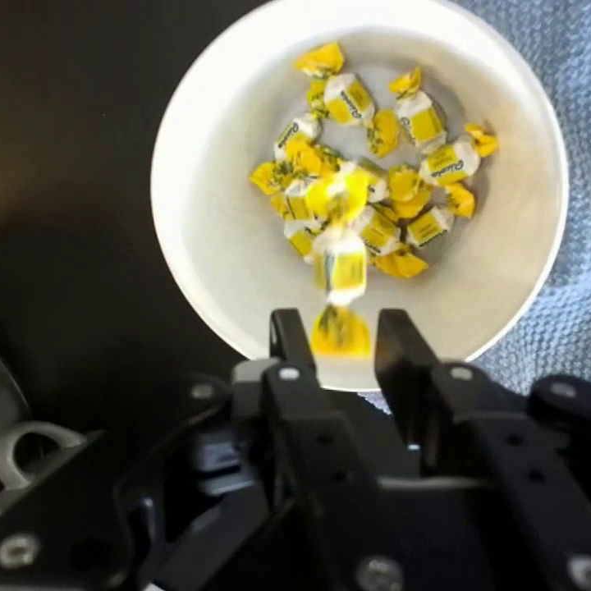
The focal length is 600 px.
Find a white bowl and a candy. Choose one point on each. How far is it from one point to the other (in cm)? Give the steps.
White bowl: pixel (240, 272), depth: about 29.2 cm
Candy: pixel (415, 107), depth: about 25.7 cm
Offset across the image: about 10.1 cm
Depth offset = 29.2 - 25.7 = 3.5 cm
Straight-line distance = sqrt(offset across the image^2 + depth offset^2) = sqrt(10.1^2 + 3.5^2) = 10.7 cm
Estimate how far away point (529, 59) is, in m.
0.253
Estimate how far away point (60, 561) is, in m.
0.081
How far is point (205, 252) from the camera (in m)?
0.281
